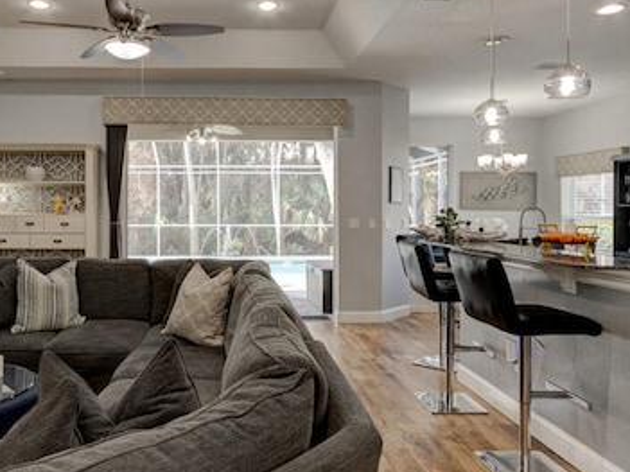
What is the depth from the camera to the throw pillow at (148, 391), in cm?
130.1
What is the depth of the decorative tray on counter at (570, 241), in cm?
306.4
